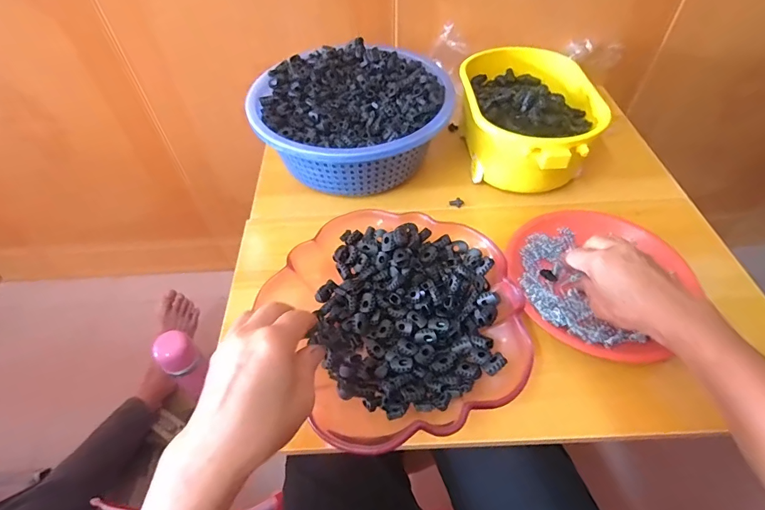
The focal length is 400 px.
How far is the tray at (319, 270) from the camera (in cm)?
41.4
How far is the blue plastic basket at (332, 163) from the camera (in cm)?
57.9
